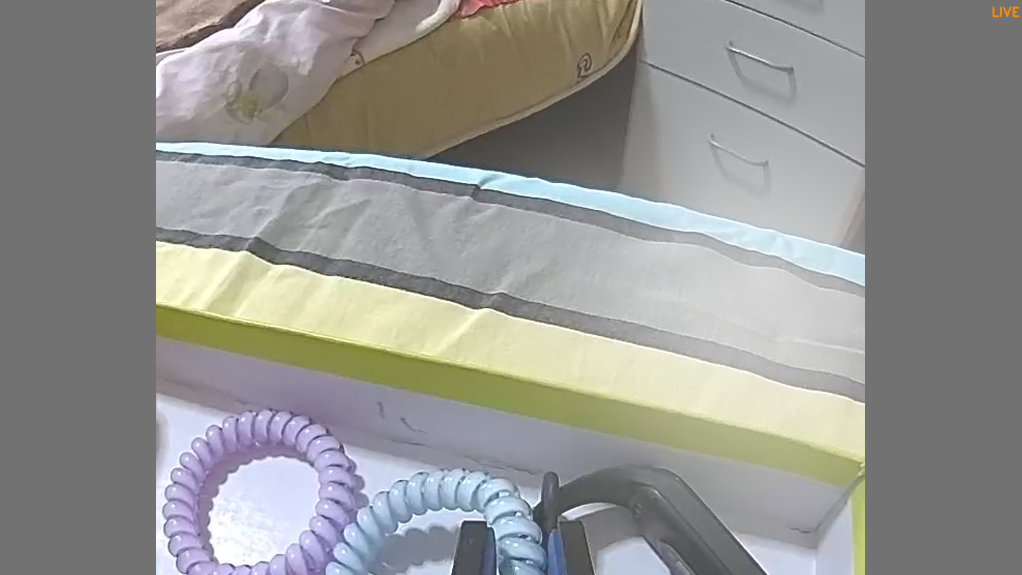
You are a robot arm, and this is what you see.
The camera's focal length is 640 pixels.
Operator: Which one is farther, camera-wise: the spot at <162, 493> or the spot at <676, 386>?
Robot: The spot at <676, 386>
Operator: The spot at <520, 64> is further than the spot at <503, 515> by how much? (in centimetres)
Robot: 66.1 centimetres
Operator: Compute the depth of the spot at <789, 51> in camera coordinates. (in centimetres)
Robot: 72.2 centimetres
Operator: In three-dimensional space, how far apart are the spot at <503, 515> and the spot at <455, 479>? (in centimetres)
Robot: 1.5 centimetres
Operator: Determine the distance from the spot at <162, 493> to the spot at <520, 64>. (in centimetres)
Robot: 73.0 centimetres
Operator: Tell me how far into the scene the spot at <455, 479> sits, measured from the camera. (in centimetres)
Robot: 13.1 centimetres
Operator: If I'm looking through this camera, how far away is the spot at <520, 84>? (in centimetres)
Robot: 79.7 centimetres
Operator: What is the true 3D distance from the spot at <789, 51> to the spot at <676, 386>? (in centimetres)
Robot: 71.0 centimetres
